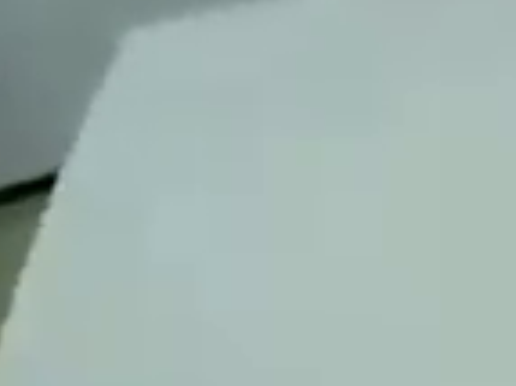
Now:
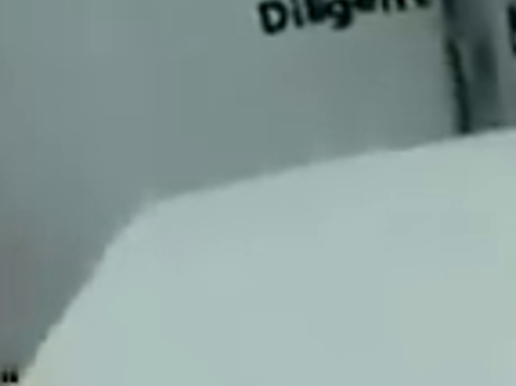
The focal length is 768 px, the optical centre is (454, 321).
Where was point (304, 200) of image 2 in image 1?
[287, 23]
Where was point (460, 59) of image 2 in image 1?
out of view
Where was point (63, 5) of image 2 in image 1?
out of view
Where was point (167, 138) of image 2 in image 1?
out of view
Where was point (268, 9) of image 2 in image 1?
out of view
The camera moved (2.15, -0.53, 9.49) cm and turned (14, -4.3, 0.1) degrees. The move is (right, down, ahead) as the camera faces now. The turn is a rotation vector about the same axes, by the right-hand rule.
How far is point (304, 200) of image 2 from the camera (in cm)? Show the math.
Match in image 1: (287, 23)
Lens distortion: too large to triangulate
Depth ≈ 62.7 cm
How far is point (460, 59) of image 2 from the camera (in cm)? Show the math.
Match in image 1: out of view, so can't triangulate
Depth ≈ 233.3 cm
